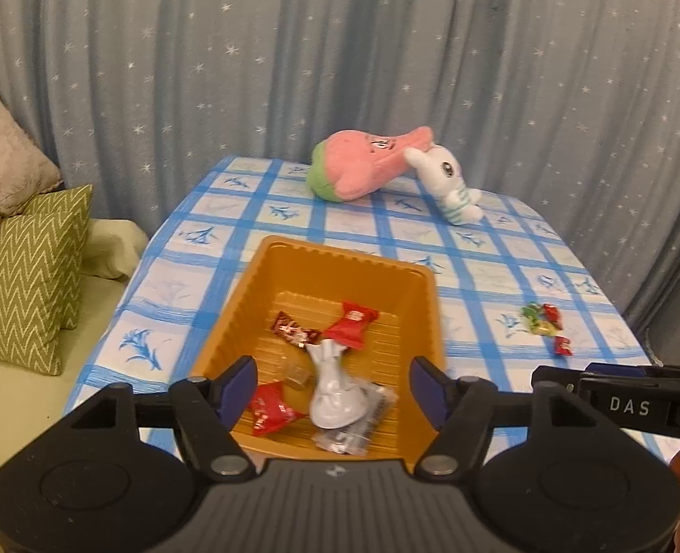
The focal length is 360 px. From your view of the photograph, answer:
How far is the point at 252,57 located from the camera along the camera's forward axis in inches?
27.88

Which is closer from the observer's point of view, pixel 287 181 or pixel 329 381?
pixel 329 381

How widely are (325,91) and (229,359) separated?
716 mm

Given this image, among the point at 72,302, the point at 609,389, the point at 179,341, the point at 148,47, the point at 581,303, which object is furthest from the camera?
the point at 72,302

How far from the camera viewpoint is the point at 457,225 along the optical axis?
68.6 cm

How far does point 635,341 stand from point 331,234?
58.7cm

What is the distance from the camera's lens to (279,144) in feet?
2.817

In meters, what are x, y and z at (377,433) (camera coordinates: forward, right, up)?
(0.316, 0.036, -0.149)

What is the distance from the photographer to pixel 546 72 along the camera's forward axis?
0.724 meters

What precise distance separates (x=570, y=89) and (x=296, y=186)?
2.626 feet

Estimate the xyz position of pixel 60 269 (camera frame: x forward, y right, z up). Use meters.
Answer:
(0.643, -0.648, 0.016)

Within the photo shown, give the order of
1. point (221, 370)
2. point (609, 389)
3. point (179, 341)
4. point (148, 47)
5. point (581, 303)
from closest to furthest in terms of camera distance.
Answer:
point (609, 389)
point (221, 370)
point (179, 341)
point (581, 303)
point (148, 47)

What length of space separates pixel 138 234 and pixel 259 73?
534 millimetres

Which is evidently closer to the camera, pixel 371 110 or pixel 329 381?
pixel 329 381

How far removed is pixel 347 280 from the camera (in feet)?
1.456

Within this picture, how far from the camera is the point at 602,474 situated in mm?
47

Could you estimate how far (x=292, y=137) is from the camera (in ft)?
2.780

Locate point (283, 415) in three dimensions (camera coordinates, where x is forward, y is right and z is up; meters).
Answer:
(0.284, -0.048, -0.118)

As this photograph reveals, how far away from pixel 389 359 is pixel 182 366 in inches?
8.95

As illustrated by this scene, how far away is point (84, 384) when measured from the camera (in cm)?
28.9

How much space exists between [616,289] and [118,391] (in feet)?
4.978

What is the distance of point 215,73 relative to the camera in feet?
2.393
